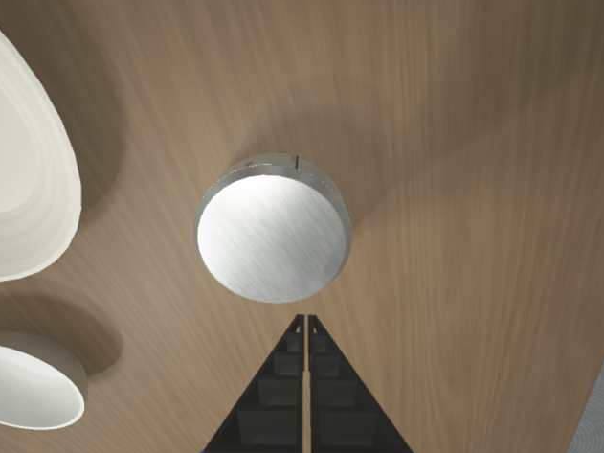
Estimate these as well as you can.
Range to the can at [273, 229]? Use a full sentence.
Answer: As far as I can tell, the can at [273, 229] is 13.7 cm from the camera.
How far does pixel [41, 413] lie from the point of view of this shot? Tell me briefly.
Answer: The range from the camera to pixel [41, 413] is 23.8 cm.
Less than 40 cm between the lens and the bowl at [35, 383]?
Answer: yep
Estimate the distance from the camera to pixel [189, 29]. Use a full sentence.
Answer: The distance between the camera and pixel [189, 29] comes out to 12.8 cm.
